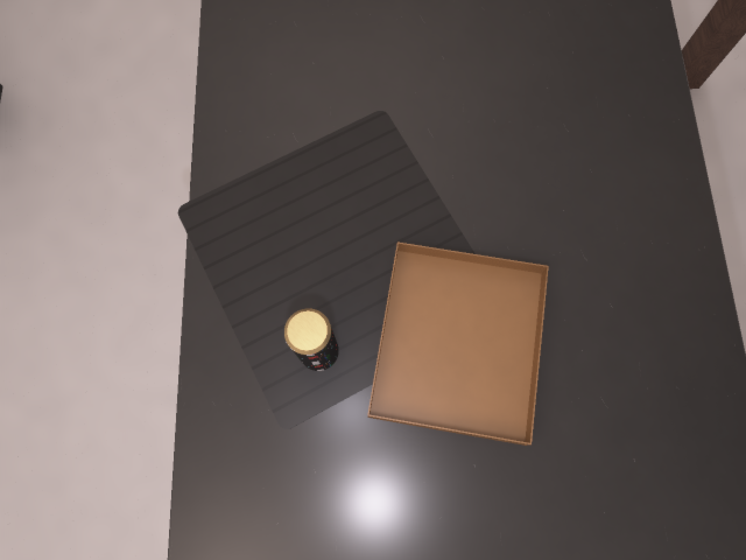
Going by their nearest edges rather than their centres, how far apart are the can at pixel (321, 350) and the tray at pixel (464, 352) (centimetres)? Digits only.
5.3

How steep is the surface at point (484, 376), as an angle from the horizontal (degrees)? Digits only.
0

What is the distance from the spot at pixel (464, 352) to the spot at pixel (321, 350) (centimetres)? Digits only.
21.8

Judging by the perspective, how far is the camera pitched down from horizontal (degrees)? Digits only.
73

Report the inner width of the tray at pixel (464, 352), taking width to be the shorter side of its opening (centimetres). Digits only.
20.0

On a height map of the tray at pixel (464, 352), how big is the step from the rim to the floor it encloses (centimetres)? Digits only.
3.0

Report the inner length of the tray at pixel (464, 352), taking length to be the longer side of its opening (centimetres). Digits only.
22.9

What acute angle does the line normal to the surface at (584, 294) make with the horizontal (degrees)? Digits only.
90

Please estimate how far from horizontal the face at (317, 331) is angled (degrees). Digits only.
0

